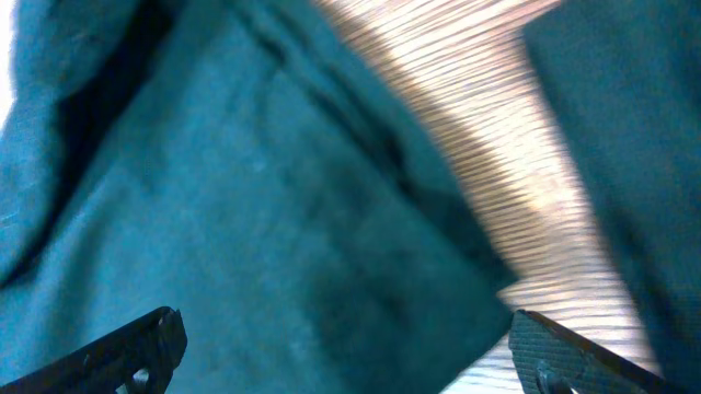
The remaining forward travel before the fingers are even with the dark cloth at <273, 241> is 64 millimetres.
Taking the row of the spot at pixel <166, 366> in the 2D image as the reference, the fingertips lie above it.
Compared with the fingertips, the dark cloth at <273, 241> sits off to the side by 33 millimetres left.
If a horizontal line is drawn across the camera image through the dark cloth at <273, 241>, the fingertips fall below it.
